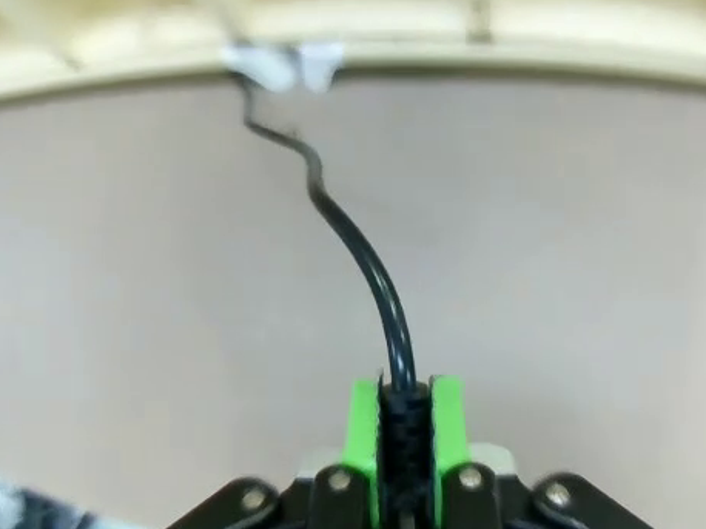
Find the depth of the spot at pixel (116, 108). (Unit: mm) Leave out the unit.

517

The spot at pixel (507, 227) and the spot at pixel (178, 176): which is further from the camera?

spot at pixel (178, 176)

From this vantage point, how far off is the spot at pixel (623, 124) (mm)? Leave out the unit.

404

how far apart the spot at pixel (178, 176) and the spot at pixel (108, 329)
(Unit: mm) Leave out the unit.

151

